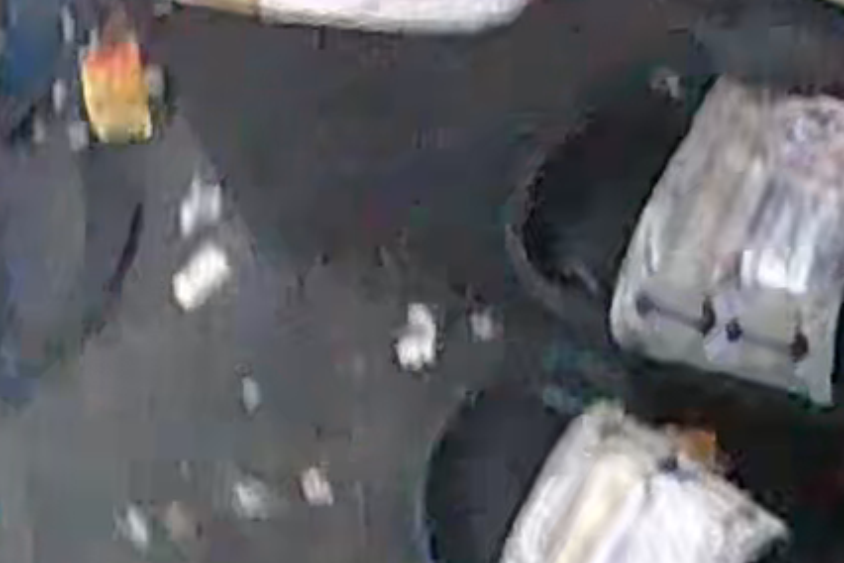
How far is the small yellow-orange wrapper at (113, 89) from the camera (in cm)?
61.6
